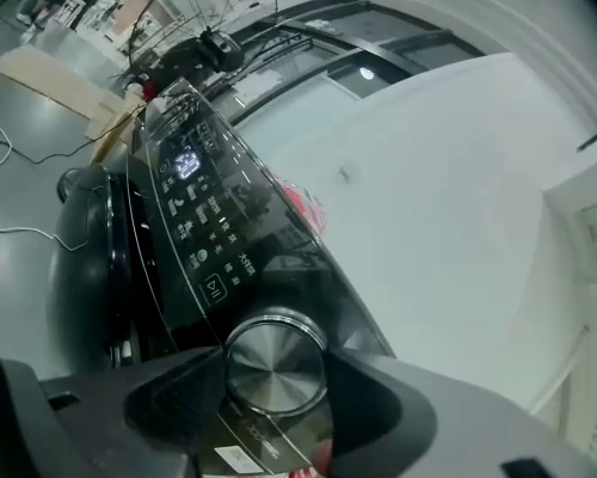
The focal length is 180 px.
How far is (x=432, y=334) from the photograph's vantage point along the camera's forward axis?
665 millimetres

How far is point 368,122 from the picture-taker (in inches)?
38.27

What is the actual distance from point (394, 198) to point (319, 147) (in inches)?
19.65

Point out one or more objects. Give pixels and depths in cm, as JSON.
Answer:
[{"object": "silver dial", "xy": [275, 366], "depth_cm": 8.0}]

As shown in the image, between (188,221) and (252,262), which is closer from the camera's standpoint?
(252,262)

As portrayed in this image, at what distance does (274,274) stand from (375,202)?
875 mm

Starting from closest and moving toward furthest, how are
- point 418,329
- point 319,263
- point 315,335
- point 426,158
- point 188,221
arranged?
point 315,335 < point 319,263 < point 188,221 < point 418,329 < point 426,158

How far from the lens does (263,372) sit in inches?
3.14

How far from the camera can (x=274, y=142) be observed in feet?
4.85

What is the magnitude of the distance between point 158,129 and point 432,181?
1086 mm

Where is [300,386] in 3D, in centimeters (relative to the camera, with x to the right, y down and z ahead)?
(0.3, 7.7, 7.7)

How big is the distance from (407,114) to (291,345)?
4.466 ft

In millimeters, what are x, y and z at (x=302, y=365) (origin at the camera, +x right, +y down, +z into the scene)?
(4, 65, 80)

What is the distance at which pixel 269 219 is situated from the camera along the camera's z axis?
11.3cm

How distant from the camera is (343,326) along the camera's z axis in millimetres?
98

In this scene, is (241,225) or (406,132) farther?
(406,132)

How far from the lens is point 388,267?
781mm

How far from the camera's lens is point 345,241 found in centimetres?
85.1
